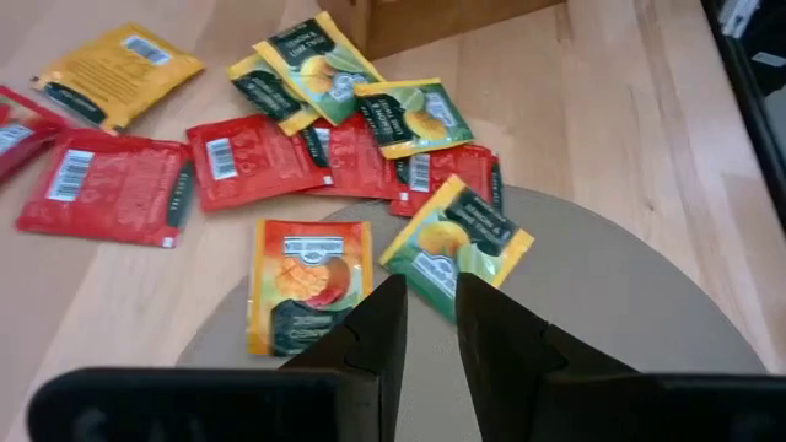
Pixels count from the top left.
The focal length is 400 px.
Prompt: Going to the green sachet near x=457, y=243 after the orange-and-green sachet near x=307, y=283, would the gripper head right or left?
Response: Right.

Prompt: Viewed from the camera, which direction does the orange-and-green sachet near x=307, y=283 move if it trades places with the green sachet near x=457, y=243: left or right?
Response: Right.

